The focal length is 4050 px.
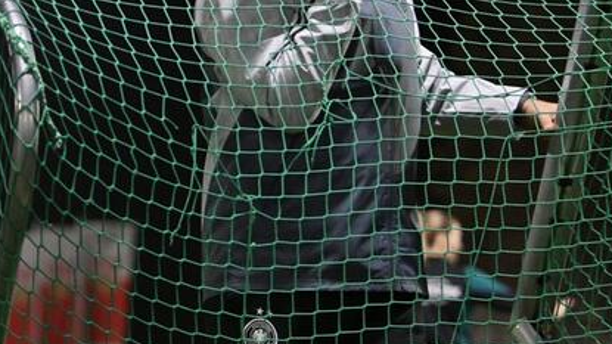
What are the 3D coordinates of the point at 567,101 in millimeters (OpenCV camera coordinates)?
(565, -153, 8756)

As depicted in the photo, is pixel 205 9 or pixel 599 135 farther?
pixel 599 135

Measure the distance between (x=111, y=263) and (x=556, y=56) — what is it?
5.22ft

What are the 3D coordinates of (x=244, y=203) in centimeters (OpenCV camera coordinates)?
(-12, 6, 784)

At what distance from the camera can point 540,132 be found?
8249 mm

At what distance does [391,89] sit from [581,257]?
181cm

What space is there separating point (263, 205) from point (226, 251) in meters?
0.14

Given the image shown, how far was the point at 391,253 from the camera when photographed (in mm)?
7879

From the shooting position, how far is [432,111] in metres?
8.24

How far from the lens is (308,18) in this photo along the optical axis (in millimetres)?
7702

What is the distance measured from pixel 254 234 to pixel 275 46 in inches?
17.0

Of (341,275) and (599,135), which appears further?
(599,135)

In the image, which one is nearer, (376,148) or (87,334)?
(376,148)

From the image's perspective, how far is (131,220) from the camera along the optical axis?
8517 millimetres

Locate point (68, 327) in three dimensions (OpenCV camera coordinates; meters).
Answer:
(-0.45, 0.29, 7.68)

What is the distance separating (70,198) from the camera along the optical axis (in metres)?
7.74

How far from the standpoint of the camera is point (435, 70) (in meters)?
8.32

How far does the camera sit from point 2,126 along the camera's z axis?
8189 millimetres

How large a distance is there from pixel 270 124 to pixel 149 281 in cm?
87

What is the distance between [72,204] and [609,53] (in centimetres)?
128

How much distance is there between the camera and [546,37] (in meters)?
10.0
